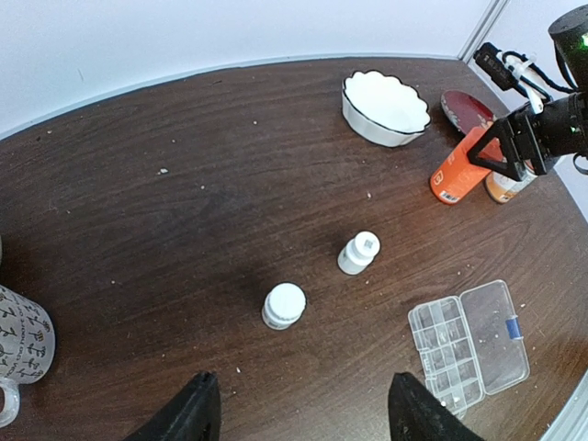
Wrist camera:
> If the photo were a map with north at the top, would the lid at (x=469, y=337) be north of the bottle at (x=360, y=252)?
no
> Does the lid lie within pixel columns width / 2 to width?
yes
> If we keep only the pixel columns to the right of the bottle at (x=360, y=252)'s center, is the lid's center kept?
yes
